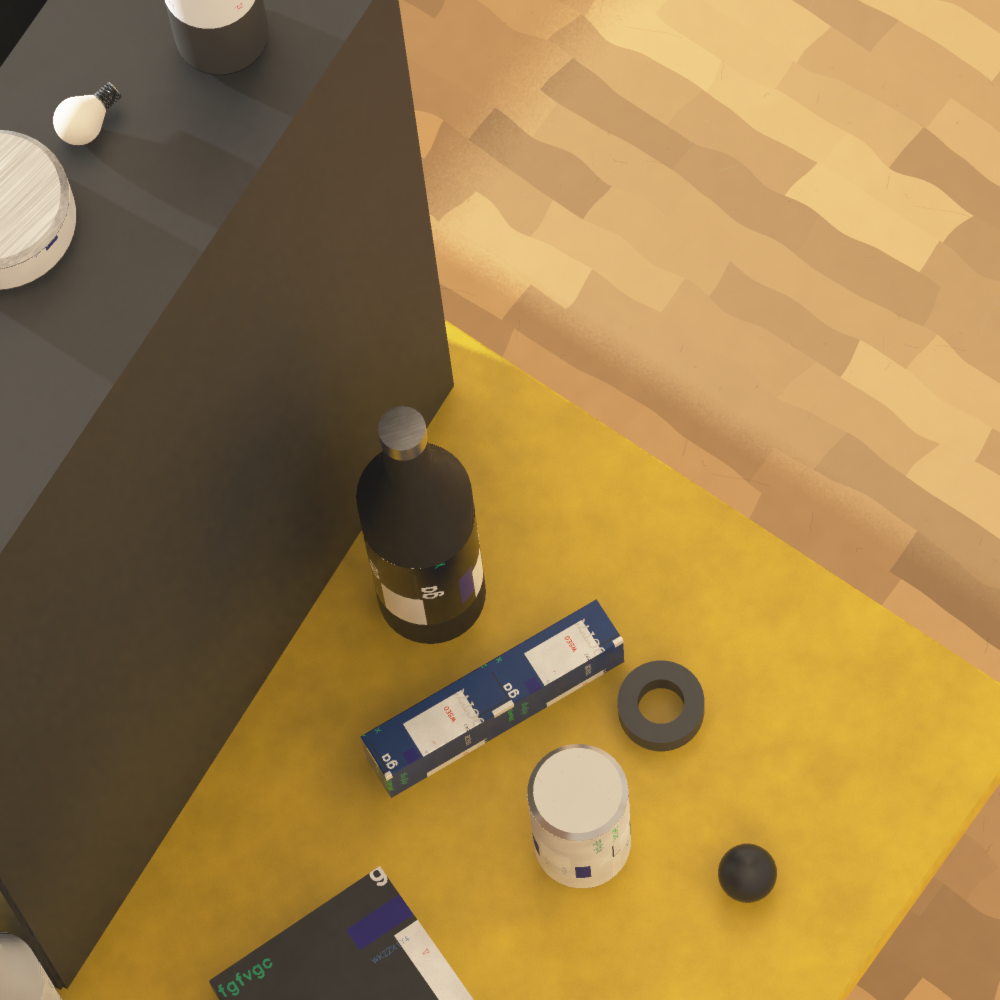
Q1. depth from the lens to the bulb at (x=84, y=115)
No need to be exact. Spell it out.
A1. seven feet

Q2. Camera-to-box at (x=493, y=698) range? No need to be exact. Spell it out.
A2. nine feet

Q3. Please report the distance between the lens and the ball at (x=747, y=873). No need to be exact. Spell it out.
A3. eight feet

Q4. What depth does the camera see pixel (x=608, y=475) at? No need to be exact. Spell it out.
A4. nine feet

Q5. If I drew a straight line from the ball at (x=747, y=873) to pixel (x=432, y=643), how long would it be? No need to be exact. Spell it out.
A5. one foot

